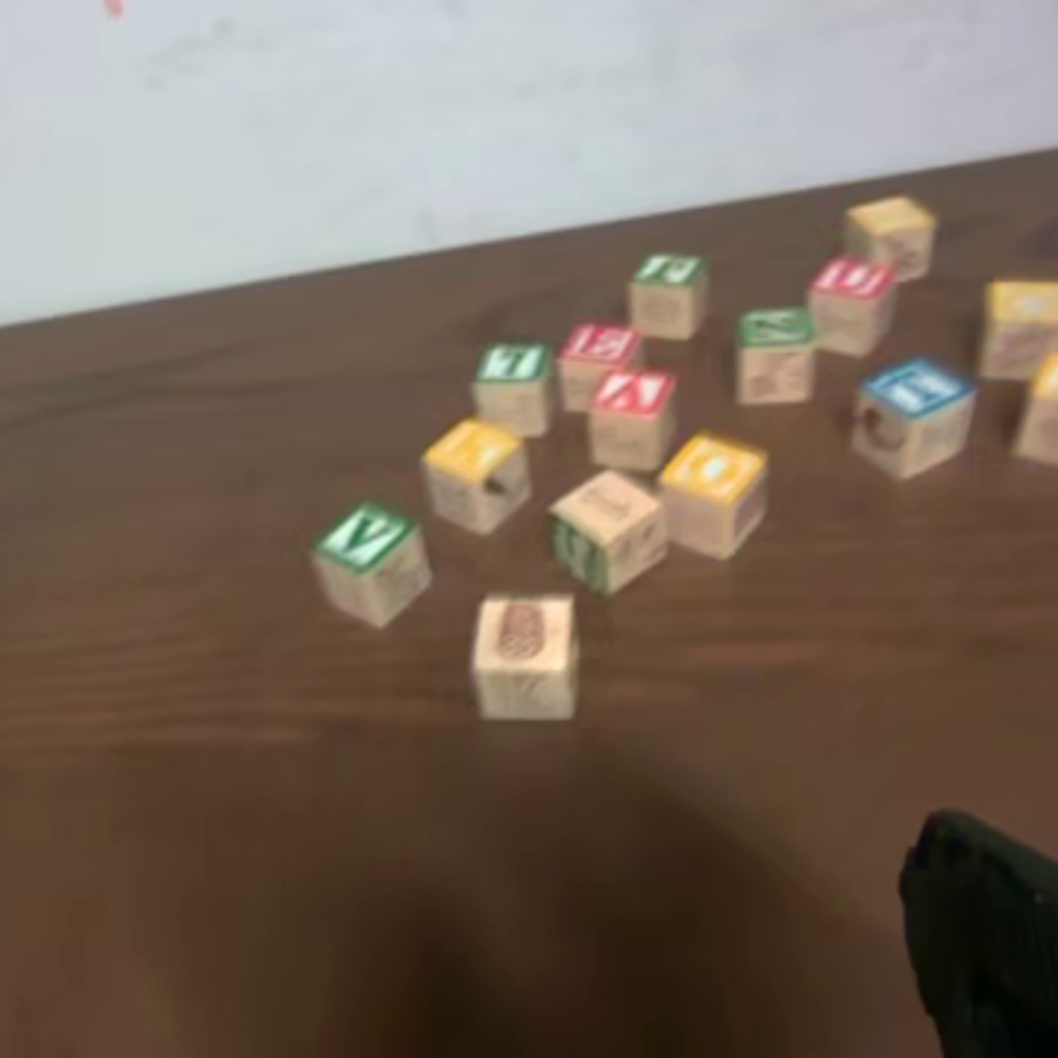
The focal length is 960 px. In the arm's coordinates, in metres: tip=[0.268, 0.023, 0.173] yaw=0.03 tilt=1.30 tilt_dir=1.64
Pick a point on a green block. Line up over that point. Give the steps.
Green block: pixel (368, 559)
Where the gripper would land: below the image
Error right in the image ≈ -0.048 m
Error up in the image ≈ 0.205 m
Image right, in the arm's axes = (cos(yaw), sin(yaw)) = (cos(0.03), sin(0.03)) = (1.000, 0.030)
Image up, in the arm's axes = (-sin(yaw), cos(yaw)) = (-0.030, 1.000)
Move = error right × image right + error up × image up = -0.048 × (1.000, 0.030) + 0.205 × (-0.030, 1.000) = (-0.054, 0.204) m
Target = tip + move = (0.268, 0.023) + (-0.054, 0.204) = (0.214, 0.227) m
Distance to move = √((-0.054)² + 0.204²) = 0.211 m
Lined up to begin with (within 0.02 m)? 0.211 ≥ 0.02, so no
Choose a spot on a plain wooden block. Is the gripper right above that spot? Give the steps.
Plain wooden block: pixel (524, 653)
Where the gripper would land: below the image
Error right in the image ≈ 0.006 m
Error up in the image ≈ 0.153 m
Image right, in the arm's axes = (cos(yaw), sin(yaw)) = (cos(0.03), sin(0.03)) = (1.000, 0.030)
Image up, in the arm's axes = (-sin(yaw), cos(yaw)) = (-0.030, 1.000)
Move = error right × image right + error up × image up = 0.006 × (1.000, 0.030) + 0.153 × (-0.030, 1.000) = (0.001, 0.153) m
Target = tip + move = (0.268, 0.023) + (0.001, 0.153) = (0.269, 0.176) m
Distance to move = √(0.001² + 0.153²) = 0.153 m
Lined up (within 0.02 m)? 0.153 ≥ 0.02, so no
